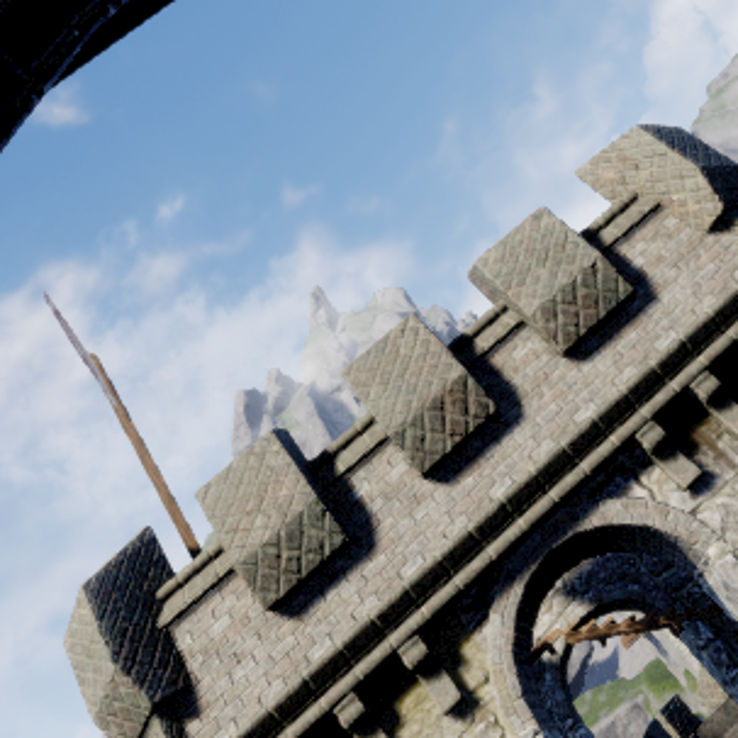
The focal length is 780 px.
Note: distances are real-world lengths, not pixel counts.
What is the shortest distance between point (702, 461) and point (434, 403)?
3.50 m

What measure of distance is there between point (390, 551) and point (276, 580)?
1497 mm

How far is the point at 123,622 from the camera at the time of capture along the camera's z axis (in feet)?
36.3

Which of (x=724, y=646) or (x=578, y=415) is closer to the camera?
(x=578, y=415)

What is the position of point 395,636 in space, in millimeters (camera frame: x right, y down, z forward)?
(345, 3118, 10450)

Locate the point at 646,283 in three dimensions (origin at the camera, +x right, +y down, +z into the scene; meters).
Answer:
(3.94, -1.28, 10.96)

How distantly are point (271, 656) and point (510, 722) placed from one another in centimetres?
297

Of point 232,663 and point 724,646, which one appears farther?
point 724,646

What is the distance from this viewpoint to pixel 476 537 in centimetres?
1052

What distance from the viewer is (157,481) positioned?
43.1ft

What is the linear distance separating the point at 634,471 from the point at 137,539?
698 centimetres

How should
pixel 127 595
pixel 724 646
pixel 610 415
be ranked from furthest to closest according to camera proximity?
pixel 724 646
pixel 127 595
pixel 610 415

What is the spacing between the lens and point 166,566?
11821mm

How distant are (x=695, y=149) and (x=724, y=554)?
18.5 ft

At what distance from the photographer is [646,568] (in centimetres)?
1778

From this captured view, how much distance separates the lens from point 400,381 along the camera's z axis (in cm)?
1093

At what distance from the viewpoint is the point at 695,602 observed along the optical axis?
56.8 feet

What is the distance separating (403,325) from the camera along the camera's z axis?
11.2m

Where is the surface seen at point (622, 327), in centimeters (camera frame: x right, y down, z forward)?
(352, -67, 1086)

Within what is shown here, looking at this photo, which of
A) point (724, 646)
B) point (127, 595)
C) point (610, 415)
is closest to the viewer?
point (610, 415)

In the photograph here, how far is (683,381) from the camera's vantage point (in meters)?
10.5

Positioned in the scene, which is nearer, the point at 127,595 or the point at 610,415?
the point at 610,415

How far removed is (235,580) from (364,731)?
241 cm
